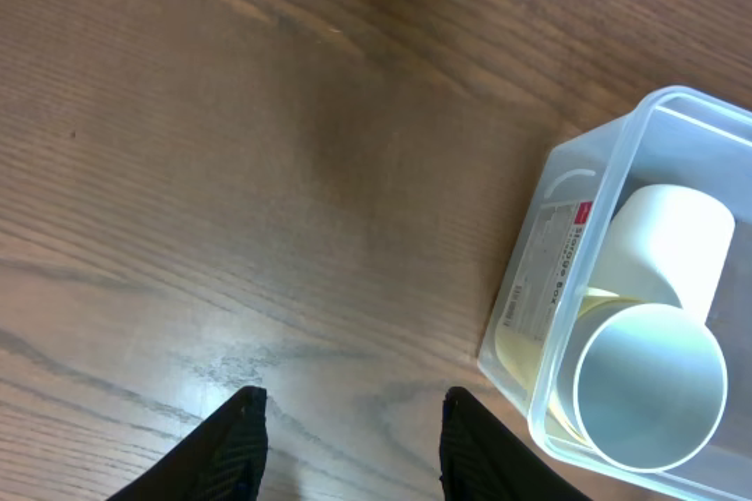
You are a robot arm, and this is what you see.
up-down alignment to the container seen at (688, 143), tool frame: up by 0.8 inches
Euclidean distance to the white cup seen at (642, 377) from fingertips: 7.7 inches
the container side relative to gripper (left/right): right
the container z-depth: 9.3 inches
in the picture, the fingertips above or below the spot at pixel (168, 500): above
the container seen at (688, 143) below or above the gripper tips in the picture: above
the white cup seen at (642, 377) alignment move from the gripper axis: right by 5.8 inches, down by 3.1 inches
